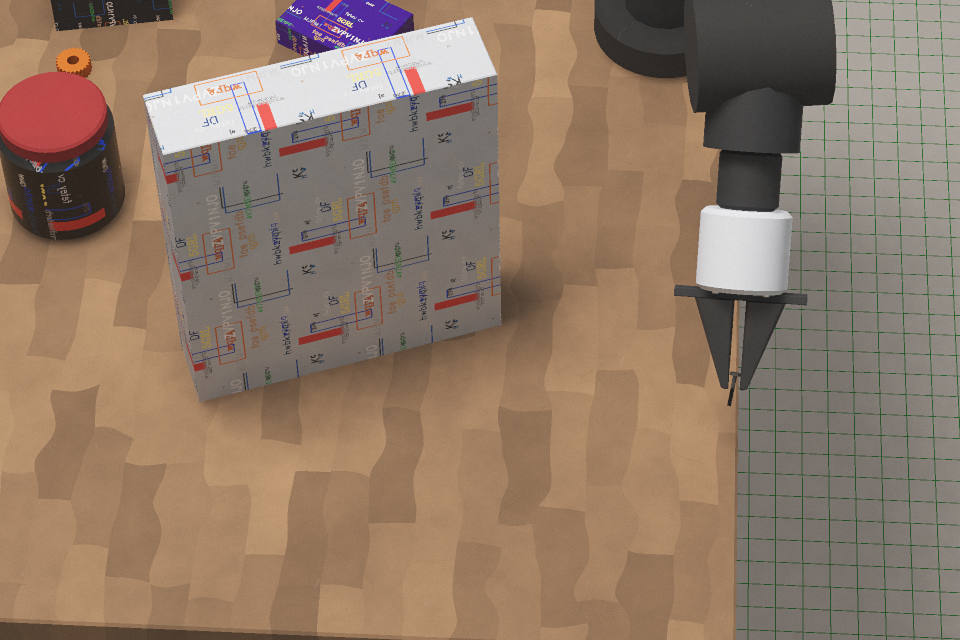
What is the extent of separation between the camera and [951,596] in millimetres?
3049

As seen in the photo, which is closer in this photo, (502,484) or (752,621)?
(502,484)

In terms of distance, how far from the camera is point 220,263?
6.736 feet

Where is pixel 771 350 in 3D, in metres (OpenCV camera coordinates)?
(0.316, 0.033, 3.249)

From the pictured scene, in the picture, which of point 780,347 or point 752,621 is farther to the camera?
point 780,347

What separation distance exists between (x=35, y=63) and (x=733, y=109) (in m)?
0.644

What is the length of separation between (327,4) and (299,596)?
0.541m

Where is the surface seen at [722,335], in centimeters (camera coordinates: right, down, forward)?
(16.5, 1.1, 203.8)

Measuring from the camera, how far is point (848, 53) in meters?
3.521

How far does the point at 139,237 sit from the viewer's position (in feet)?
7.420

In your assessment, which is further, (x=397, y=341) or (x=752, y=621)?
(x=752, y=621)

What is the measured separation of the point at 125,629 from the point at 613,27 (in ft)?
2.072

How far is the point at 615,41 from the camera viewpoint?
234.2 centimetres

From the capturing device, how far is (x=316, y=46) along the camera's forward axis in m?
2.355

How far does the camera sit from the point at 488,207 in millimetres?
2095

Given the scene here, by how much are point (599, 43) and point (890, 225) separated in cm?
105.8

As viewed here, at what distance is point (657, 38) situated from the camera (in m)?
2.333
